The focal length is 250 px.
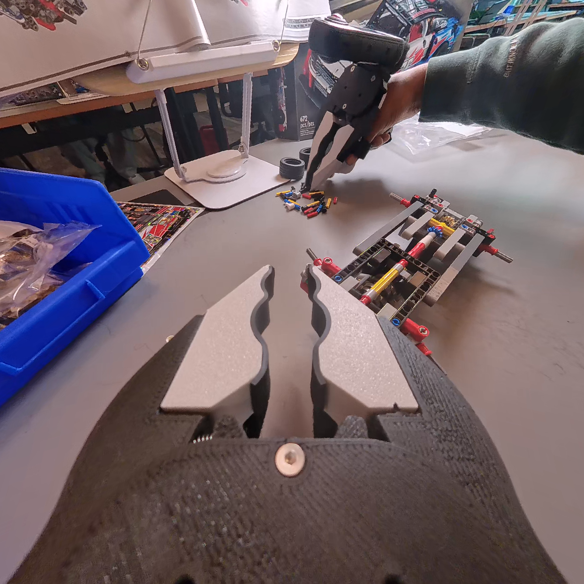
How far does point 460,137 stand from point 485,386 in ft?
1.569

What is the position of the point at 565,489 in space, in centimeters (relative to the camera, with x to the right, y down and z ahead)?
(15.3, 11.0, 13.7)

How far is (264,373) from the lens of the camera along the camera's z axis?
7.2 cm

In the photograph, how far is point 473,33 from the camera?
2410 millimetres

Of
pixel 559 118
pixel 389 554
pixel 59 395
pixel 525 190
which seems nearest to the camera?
pixel 389 554

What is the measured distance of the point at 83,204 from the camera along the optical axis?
23.6 cm

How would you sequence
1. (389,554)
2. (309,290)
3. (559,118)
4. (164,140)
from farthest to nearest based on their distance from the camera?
1. (164,140)
2. (559,118)
3. (309,290)
4. (389,554)

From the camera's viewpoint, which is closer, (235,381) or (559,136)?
(235,381)

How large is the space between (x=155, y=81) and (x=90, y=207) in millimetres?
182

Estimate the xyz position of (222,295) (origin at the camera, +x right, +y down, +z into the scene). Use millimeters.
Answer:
(-72, 4, 254)

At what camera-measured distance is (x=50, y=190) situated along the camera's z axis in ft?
0.790

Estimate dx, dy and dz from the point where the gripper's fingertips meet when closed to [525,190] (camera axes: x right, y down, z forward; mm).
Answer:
(336, -132, 201)

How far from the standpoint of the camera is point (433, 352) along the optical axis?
0.197m

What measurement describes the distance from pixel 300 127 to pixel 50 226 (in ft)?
1.609

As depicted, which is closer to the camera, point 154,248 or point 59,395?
point 59,395

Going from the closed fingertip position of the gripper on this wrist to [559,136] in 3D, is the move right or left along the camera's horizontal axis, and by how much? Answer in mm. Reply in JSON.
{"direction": "right", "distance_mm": 297}

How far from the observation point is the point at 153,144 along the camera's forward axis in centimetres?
241.5

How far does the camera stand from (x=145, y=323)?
23.5cm

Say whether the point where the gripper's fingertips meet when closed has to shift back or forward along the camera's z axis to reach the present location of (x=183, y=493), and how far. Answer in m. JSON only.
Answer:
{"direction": "back", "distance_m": 0.107}

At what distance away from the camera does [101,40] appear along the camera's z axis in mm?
249

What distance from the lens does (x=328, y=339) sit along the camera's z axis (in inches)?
3.33

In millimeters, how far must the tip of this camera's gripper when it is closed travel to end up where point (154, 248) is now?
243

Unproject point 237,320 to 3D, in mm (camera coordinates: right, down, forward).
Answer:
(-21, 11, 93)

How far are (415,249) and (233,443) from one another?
20.6 centimetres

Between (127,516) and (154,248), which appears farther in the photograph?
(154,248)

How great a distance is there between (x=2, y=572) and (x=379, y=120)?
0.507 metres

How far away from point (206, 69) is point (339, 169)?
215 millimetres
